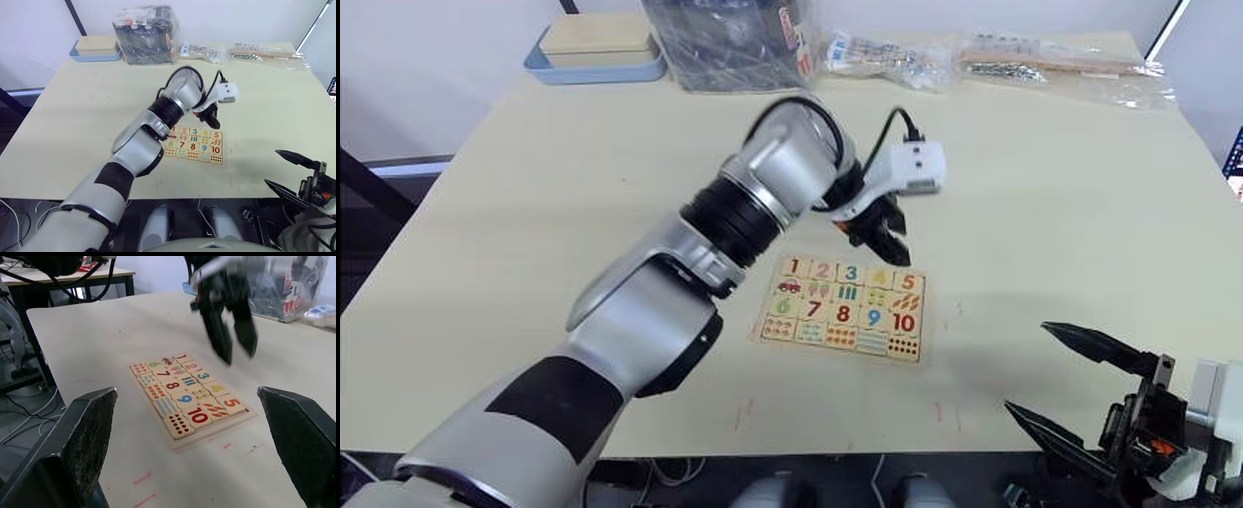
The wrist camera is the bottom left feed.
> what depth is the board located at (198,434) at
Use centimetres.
24.6
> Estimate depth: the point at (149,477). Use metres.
0.203
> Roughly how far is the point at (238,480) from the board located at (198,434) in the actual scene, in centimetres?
6.6
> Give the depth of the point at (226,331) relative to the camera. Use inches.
9.5
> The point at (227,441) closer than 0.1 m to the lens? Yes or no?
no
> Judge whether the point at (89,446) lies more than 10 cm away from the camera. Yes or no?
no
